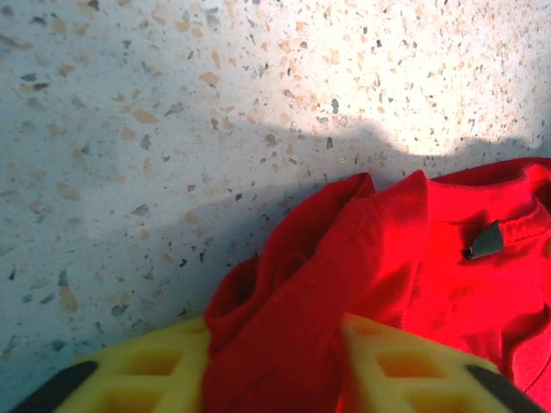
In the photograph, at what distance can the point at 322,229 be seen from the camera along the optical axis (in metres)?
0.099

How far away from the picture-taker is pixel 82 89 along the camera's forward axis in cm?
6.8

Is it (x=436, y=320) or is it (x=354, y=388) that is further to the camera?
(x=436, y=320)

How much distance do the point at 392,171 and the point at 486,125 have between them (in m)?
0.074

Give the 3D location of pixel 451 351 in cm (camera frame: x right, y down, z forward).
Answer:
(3.6, 3.0, 6.8)

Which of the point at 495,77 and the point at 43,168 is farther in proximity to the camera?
the point at 495,77

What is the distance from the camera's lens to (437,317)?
131mm

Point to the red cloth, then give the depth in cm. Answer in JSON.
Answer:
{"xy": [284, 301], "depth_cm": 7.2}

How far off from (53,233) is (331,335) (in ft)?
0.207

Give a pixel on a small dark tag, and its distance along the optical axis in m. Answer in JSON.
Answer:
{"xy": [484, 242], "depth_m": 0.134}

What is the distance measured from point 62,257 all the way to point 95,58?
0.042 metres

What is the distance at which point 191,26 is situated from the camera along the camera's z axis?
3.09 inches

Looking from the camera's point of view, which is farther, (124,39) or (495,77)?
(495,77)

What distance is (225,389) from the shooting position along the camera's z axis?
0.065 meters

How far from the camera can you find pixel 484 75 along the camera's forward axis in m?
0.154

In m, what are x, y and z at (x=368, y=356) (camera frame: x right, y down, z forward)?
(0.019, 0.030, 0.067)

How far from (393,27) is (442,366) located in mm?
108

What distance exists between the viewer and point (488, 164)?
0.155m

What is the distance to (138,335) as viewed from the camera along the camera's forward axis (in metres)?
0.080
